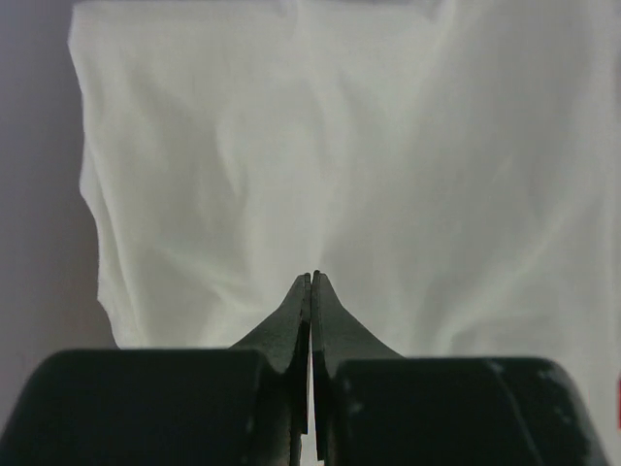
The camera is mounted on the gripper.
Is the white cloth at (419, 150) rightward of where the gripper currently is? Yes
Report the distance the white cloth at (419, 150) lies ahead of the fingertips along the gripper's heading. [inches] Still 2.1 in.
